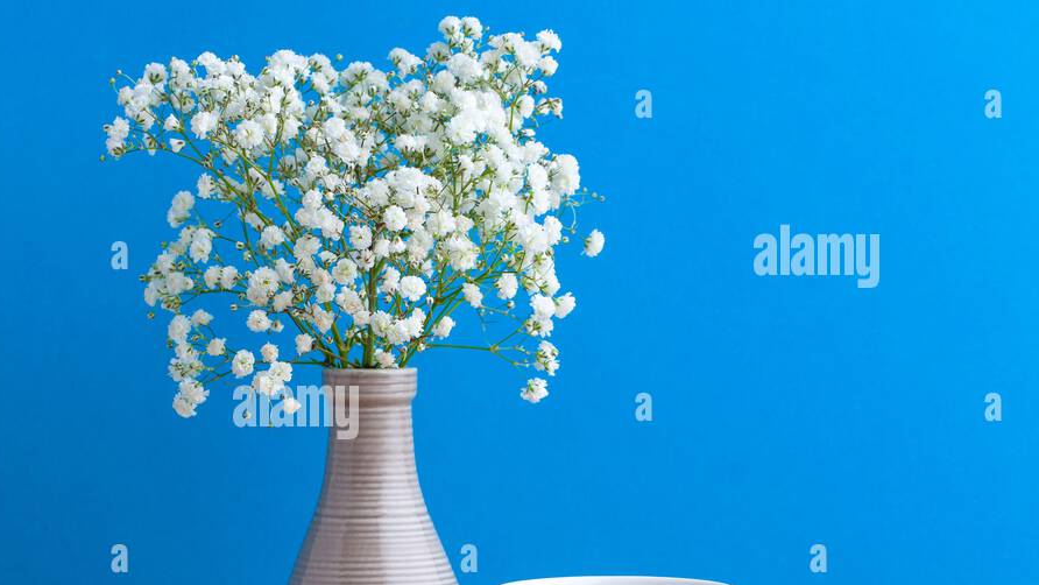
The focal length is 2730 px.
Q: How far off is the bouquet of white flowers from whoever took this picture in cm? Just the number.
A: 92.2
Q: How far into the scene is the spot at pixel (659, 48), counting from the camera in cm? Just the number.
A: 103.9
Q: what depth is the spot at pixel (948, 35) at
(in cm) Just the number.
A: 103.4
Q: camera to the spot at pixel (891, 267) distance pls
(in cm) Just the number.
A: 103.7
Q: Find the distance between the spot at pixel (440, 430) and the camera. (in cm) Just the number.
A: 104.5
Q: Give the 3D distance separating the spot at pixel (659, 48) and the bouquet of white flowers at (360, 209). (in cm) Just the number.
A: 18.0
